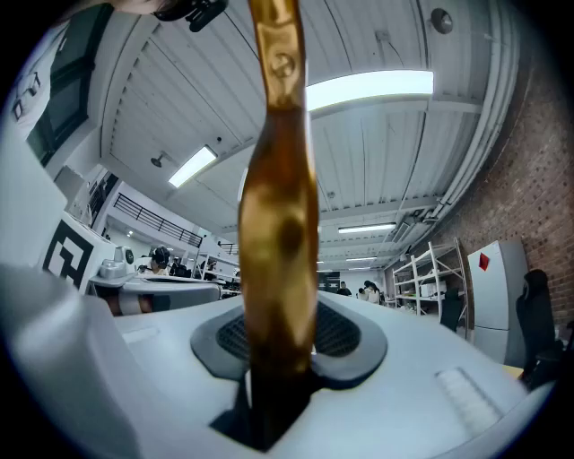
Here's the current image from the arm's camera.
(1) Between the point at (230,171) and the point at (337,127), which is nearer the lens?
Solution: the point at (337,127)
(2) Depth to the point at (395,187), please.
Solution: 1.90 metres
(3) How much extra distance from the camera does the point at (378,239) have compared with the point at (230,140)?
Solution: 2.26 metres
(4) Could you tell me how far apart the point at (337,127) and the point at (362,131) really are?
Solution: 0.29 metres
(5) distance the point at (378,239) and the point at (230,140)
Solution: 4.39 metres
